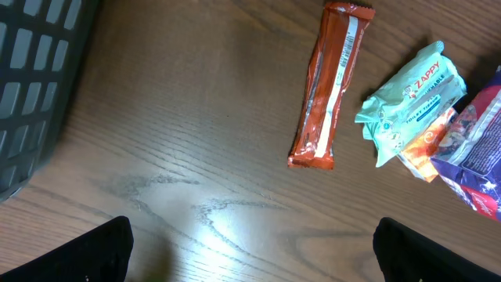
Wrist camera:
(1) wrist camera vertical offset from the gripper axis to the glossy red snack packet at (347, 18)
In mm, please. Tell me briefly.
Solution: Roughly 72 mm up.
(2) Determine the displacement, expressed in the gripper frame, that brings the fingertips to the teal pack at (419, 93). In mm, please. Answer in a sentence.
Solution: 169 mm to the right, 4 mm up and 178 mm forward to get there.
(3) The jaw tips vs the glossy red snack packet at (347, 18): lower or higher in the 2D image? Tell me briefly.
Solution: The jaw tips are lower in the 2D image.
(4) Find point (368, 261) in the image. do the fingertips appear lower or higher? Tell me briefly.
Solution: In the image, the fingertips appear higher than point (368, 261).
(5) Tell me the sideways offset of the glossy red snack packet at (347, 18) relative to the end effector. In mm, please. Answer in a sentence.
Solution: It's 95 mm to the right.
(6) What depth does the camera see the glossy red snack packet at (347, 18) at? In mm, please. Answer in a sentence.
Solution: The depth is 253 mm.
